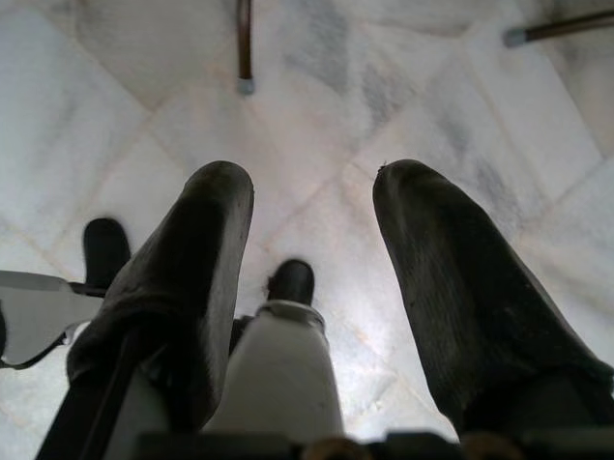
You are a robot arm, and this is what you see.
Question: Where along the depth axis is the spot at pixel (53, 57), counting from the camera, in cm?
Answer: The camera is 61cm from the spot at pixel (53, 57).

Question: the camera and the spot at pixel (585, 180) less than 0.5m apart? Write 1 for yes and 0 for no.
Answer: 0

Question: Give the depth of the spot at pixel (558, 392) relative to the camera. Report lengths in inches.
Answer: Its depth is about 3in.

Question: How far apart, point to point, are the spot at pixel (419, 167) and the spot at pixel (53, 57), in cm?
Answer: roughly 72cm

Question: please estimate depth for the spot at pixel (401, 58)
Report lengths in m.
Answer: Roughly 0.62m from the viewpoint.

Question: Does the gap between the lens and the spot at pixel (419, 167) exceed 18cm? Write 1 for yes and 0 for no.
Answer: 0

